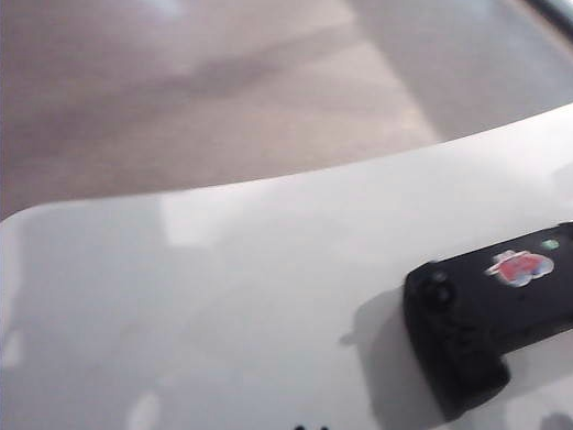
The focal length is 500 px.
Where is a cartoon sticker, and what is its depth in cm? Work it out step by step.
Pixel: (516, 267)
Edge pixels: (491, 267), (551, 270)
Apparent size = √((551 - 491)² + (270 - 267)²) = 60 px
Actual size ≈ 4.7 cm
Distance from the camera = focal length · actual size / apparent size = 500 · 4.7 / 60 = 39.2 cm
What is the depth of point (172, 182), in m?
1.38
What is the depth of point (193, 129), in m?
1.50
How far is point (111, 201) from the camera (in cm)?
43.5
